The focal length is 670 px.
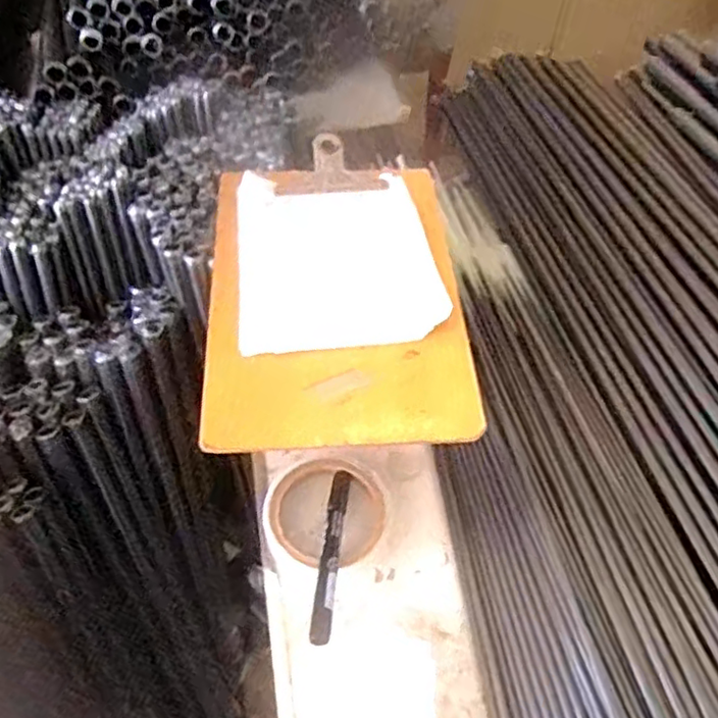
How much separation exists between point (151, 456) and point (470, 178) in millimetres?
479

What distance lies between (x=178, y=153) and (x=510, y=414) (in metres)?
0.49

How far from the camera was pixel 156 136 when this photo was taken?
784 millimetres

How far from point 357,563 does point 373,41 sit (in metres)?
0.68

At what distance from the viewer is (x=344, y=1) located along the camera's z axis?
84.4 cm

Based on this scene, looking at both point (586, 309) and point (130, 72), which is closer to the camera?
point (586, 309)

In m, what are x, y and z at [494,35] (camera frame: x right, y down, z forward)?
(0.390, -0.934, 1.934)

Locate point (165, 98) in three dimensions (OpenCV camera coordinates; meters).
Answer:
(-0.230, -0.310, 0.799)

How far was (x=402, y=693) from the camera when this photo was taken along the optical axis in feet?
1.48

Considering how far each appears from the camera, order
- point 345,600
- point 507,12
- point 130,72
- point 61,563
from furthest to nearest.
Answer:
point 507,12 → point 130,72 → point 61,563 → point 345,600

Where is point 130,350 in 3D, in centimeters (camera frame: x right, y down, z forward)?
(-23.8, -0.9, 69.8)

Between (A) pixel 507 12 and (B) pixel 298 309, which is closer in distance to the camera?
(B) pixel 298 309

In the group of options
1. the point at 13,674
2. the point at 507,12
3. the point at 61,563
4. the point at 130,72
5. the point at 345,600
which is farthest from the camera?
the point at 507,12

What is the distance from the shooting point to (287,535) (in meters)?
0.51

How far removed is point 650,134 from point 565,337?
328 mm

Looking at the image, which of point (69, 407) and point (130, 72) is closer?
point (69, 407)

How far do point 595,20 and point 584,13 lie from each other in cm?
3.7

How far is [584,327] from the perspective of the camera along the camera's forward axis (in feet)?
2.08

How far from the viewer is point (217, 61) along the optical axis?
2.778ft

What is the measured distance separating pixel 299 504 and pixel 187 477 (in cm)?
30.5

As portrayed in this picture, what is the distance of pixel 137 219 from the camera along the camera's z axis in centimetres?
72.1

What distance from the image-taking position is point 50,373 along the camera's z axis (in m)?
0.70

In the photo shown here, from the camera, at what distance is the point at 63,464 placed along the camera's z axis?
2.215 ft
